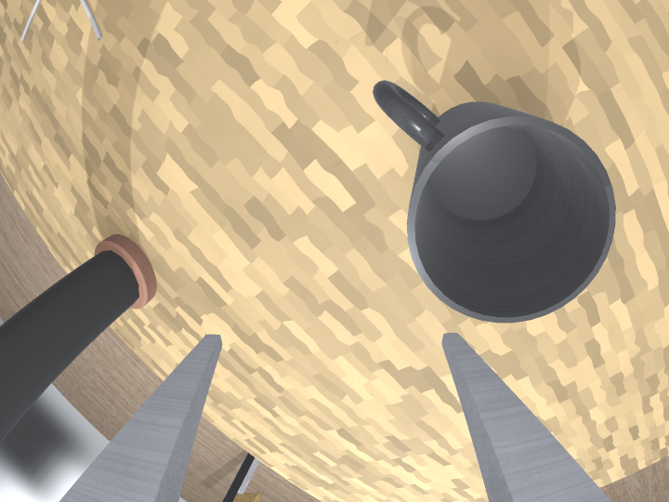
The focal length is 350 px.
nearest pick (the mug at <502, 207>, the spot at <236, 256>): mug at <502, 207>
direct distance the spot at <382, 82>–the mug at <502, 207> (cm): 13.0
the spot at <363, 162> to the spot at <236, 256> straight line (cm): 14.3
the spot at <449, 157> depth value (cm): 21.3
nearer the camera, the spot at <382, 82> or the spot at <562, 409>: spot at <382, 82>
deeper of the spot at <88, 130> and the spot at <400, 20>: spot at <88, 130>
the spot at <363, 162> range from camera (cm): 23.5
